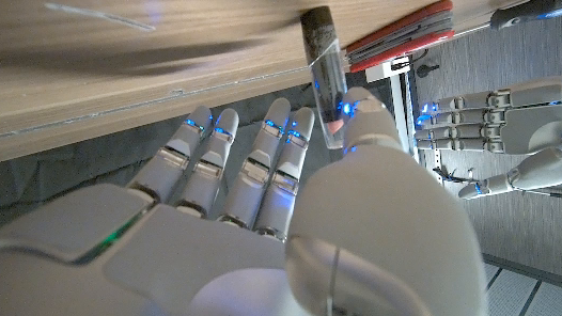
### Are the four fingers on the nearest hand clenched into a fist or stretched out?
They are stretched out rather than clenched.

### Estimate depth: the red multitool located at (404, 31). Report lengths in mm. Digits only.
232

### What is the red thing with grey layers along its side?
It looks like a red folding multitool or pocket knife.

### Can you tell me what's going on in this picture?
A pale robotic hand with small blue lights reaches to a wooden table edge by a dark-and-clear tube and a red layered object, with another robotic hand off to the right.

